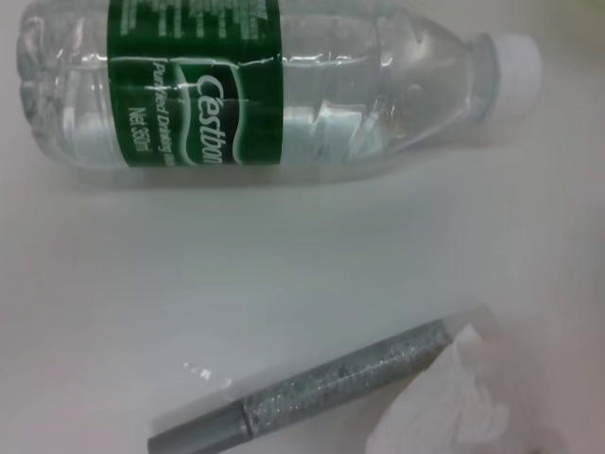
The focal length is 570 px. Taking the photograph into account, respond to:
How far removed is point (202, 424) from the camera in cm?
19.7

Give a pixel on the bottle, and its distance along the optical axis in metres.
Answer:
[265,85], 0.179 metres

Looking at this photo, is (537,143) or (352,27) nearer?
(352,27)

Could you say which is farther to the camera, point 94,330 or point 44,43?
point 94,330

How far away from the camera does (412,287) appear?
221 mm

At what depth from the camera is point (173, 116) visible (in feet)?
0.585

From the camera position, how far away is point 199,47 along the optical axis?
0.575 feet

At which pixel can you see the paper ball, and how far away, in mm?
[444,407], 206 mm

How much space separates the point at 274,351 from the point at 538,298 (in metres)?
0.105

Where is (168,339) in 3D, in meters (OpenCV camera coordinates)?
(-0.050, 0.040, 0.206)

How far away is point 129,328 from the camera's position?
20.6 centimetres

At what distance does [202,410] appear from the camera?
20.0 cm

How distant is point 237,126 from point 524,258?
0.415ft

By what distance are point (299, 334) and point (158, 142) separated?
0.085 metres

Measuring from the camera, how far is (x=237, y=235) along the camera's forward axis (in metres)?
0.220

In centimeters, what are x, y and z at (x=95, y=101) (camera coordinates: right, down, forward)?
(-6.5, -3.9, 17.6)

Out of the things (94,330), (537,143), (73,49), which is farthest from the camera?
(537,143)

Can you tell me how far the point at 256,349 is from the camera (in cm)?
20.8

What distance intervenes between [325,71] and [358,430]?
12.4 centimetres

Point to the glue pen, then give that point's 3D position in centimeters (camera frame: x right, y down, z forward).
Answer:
(312, 388), at (0.1, 5.7, 20.5)
